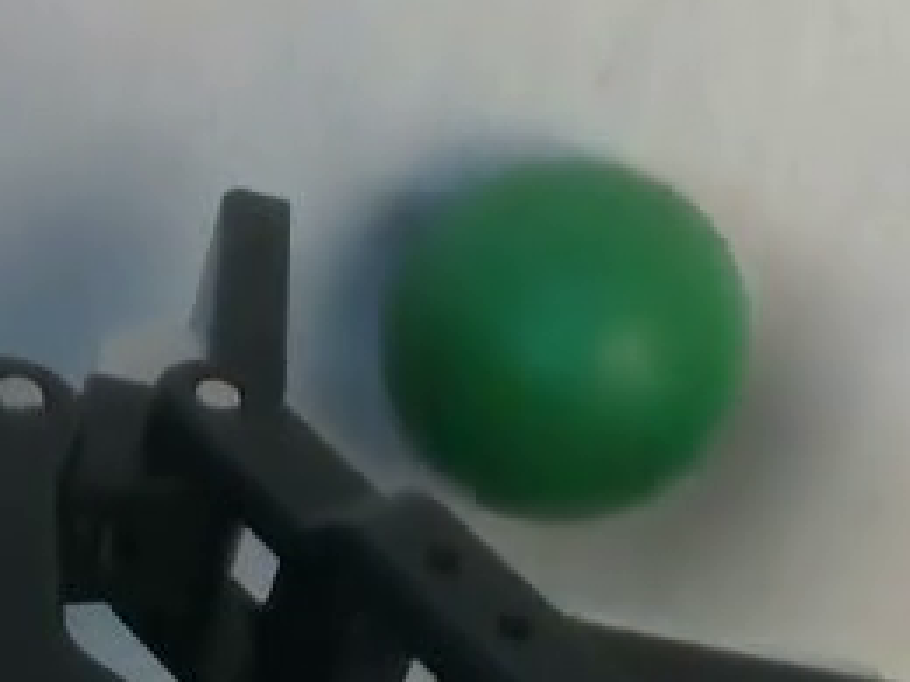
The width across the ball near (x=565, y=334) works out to 4.3 cm.
